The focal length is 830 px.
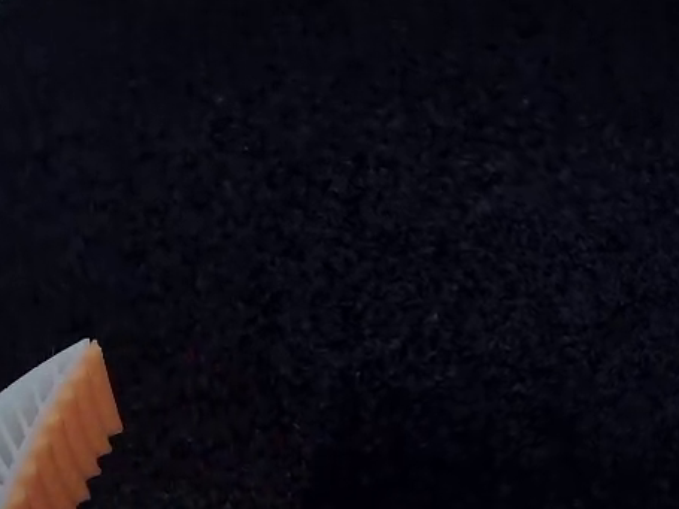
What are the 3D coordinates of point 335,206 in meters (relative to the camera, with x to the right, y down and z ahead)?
(-0.001, -0.011, 0.199)

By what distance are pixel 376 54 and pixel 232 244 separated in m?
0.063

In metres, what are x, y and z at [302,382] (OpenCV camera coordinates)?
(-0.009, 0.029, 0.185)

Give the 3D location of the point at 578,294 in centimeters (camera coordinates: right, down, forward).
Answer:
(5.5, 1.0, 18.4)

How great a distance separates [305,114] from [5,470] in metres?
0.135

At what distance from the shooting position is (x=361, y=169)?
20.2cm

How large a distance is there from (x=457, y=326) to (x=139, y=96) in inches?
4.22

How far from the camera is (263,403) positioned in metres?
0.185

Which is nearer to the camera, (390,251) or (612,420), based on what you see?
(612,420)

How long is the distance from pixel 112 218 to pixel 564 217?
0.114 meters

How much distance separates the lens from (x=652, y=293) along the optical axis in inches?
7.16

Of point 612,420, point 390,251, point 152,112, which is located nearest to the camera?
point 612,420

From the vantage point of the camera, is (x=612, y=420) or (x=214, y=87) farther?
(x=214, y=87)

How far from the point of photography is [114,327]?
0.196 m

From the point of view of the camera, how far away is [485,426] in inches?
6.96

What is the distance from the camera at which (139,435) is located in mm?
186

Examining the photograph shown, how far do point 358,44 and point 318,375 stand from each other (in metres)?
0.089

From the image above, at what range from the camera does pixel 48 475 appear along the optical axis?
0.102m

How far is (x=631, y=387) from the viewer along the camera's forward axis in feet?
0.574

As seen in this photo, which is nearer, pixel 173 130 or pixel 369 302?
pixel 369 302

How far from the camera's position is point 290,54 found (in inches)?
8.50

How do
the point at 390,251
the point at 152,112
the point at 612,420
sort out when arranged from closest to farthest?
1. the point at 612,420
2. the point at 390,251
3. the point at 152,112

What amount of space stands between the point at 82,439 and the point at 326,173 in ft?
0.346
